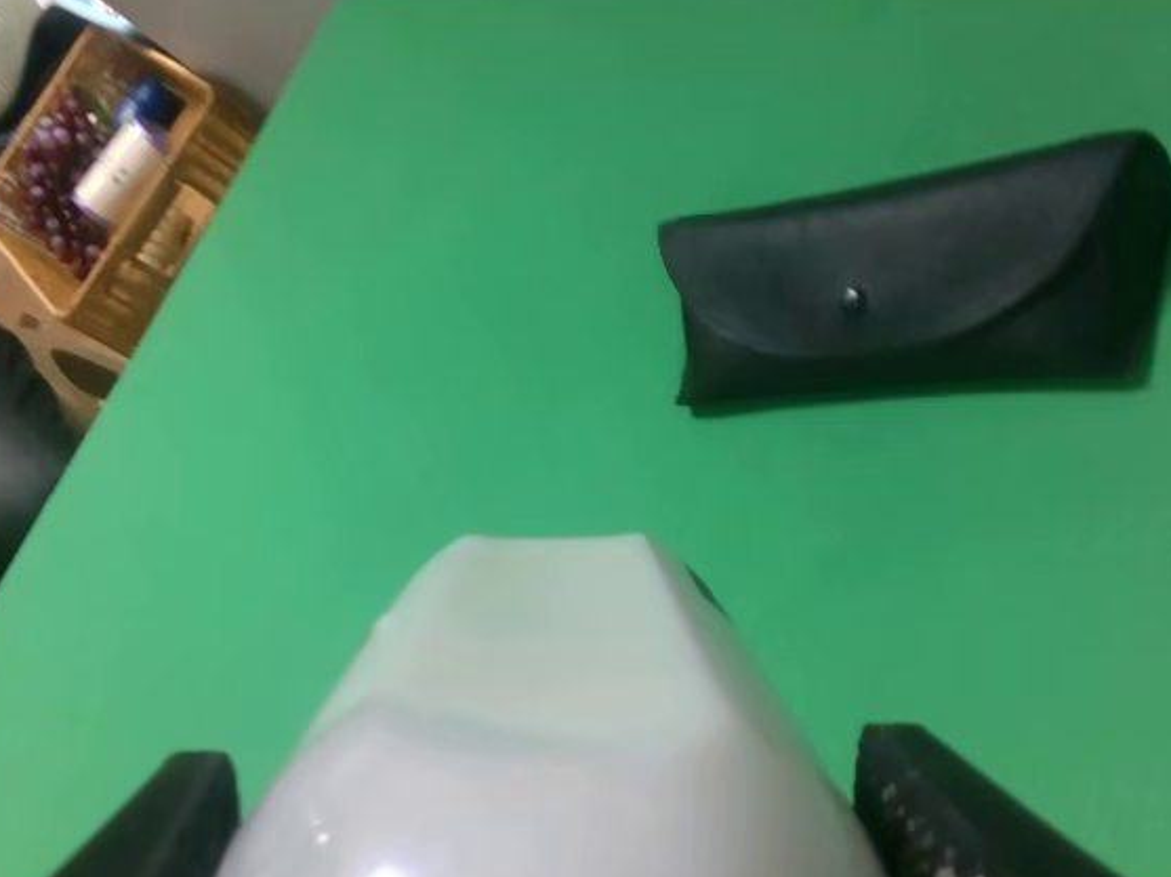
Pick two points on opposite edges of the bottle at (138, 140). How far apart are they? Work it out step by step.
True span ~ 21.1 cm
Edge pixels: (93, 218), (168, 91)
Span in pixels = sqrt((168 - 93)**2 + (218 - 91)**2) = 147 px
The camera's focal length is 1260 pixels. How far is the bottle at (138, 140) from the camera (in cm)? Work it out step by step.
Distance = focal length * true span / span in pixels = 1260 * 21.1 / 147 = 180.9 cm
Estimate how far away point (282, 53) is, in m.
1.159
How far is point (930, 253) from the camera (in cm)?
44.4
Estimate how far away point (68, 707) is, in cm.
72.5
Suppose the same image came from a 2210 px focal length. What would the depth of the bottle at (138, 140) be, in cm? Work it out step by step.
Distance = focal length * true span / span in pixels = 2210 * 21.1 / 147 = 317.2 cm
